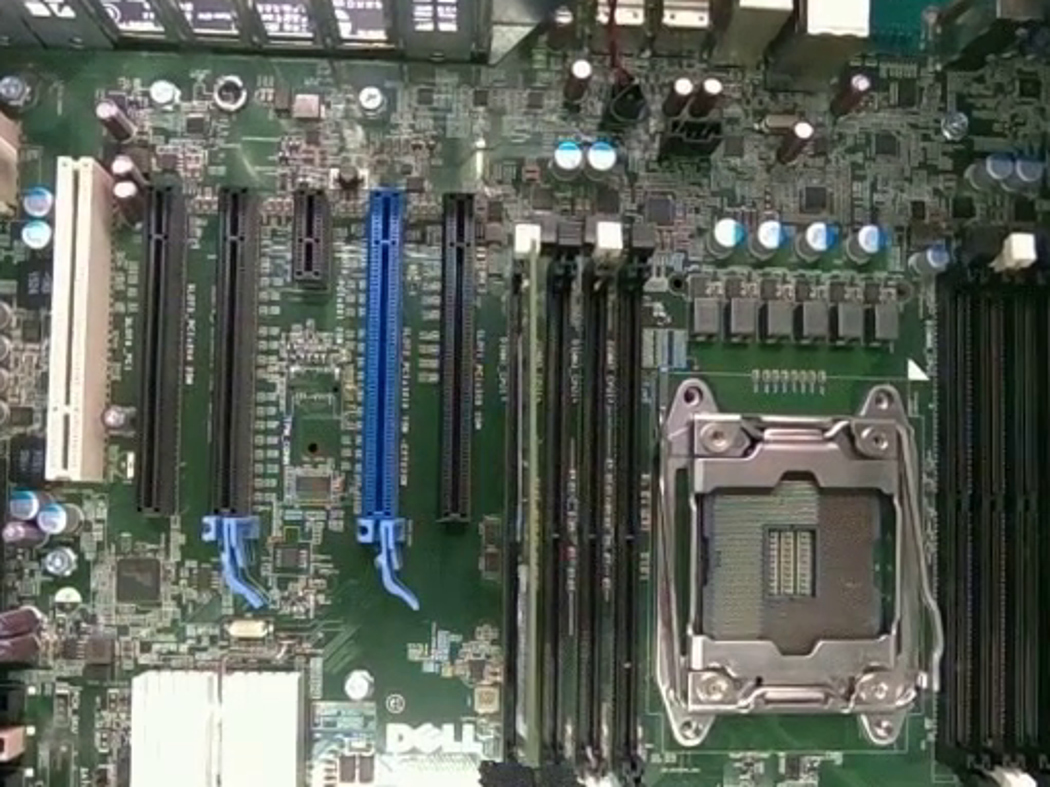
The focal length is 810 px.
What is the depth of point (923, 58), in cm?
23.9
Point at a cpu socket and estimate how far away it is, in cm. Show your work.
Pixel: (796, 603)
Edges: (798, 418), (798, 711)
Size in the image = 711 - 418 = 293 px
Physical size ≈ 8.3 cm
Depth = focal length · physical size / size in the image = 810 · 8.3 / 293 = 22.9 cm
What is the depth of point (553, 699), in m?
0.226
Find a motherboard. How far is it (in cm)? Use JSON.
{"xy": [582, 401], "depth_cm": 23.0}
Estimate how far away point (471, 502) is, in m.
0.229
